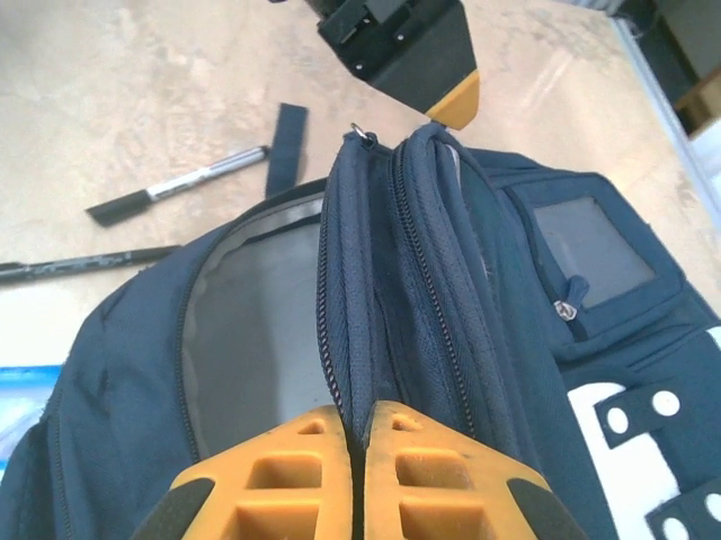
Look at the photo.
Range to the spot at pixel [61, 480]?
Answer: Roughly 0.161 m.
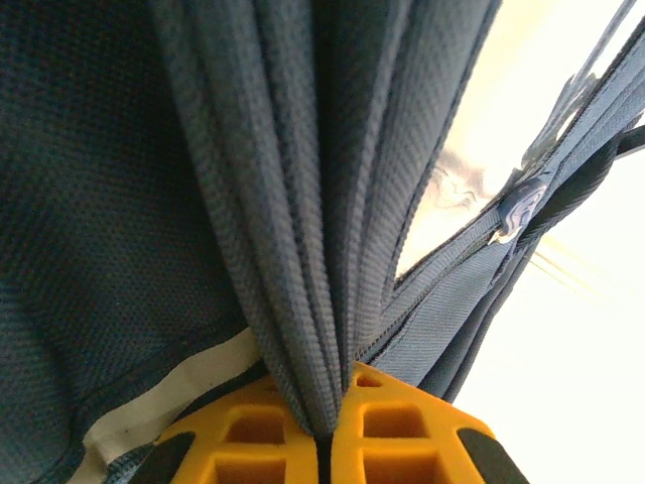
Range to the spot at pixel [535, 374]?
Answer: Roughly 0.702 m.
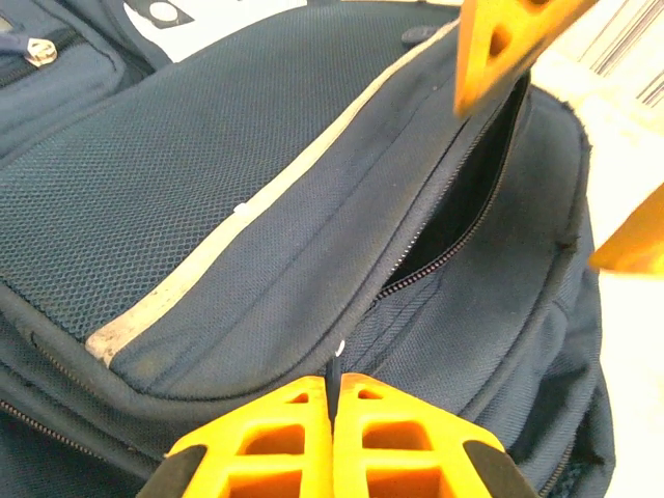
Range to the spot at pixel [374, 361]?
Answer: Roughly 0.121 m.
